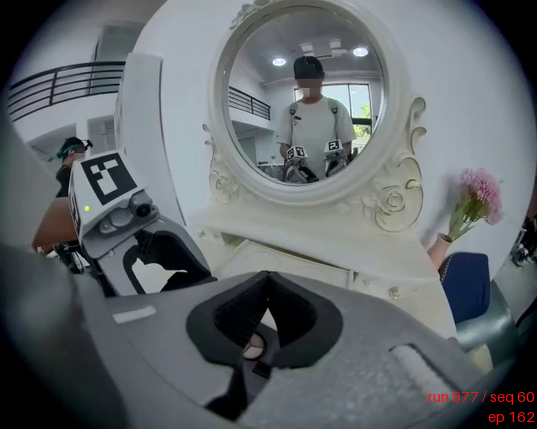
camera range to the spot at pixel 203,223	15.4 in
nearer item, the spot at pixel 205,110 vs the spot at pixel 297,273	the spot at pixel 297,273
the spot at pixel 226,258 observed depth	10.0 in
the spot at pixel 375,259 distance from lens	7.5 in
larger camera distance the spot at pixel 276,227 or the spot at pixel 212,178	the spot at pixel 212,178
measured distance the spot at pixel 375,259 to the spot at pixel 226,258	11.9 in
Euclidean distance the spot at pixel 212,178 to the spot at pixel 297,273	17.0 in
